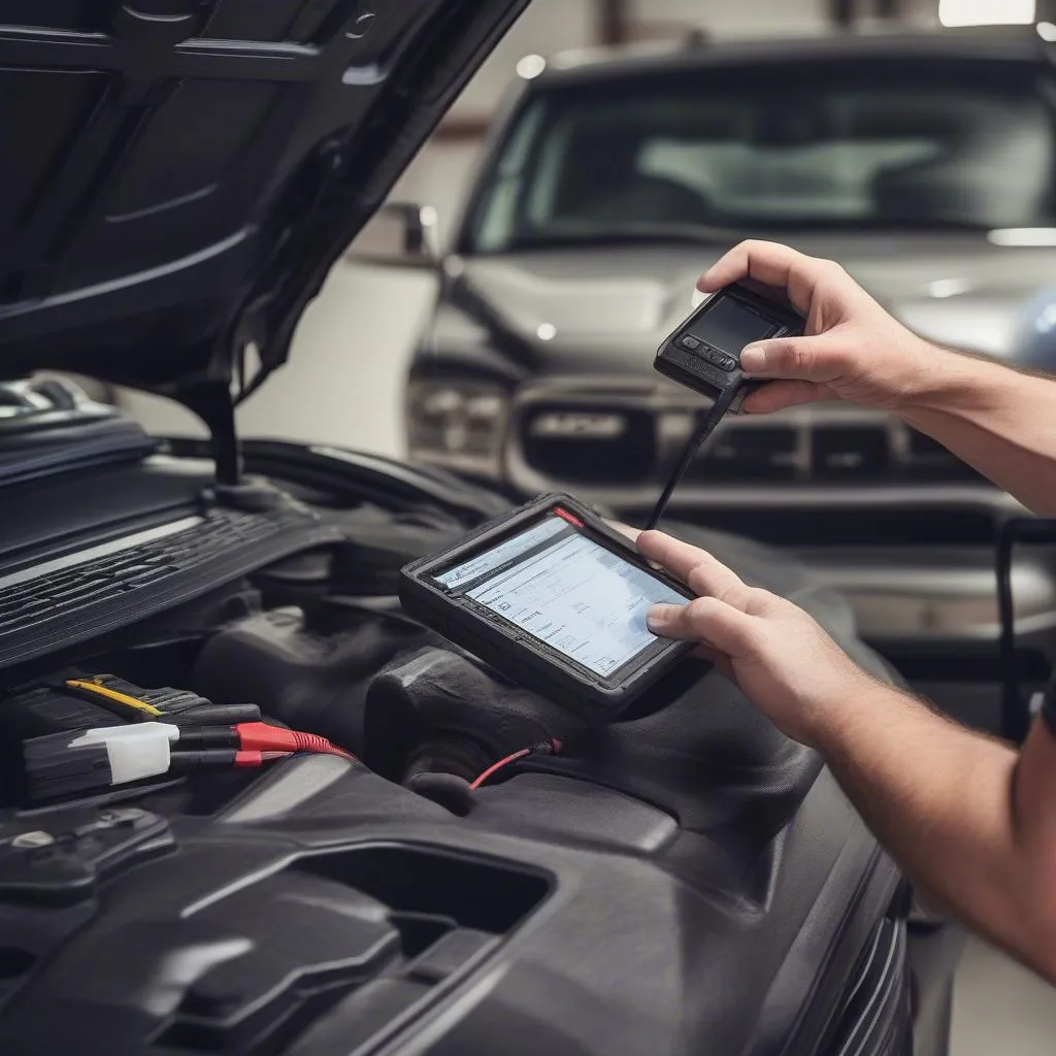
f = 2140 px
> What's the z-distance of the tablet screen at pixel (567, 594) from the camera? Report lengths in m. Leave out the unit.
1.47
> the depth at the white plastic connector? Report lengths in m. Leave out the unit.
1.32
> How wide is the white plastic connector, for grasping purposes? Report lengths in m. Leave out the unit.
0.04
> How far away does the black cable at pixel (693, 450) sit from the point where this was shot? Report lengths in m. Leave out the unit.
1.57
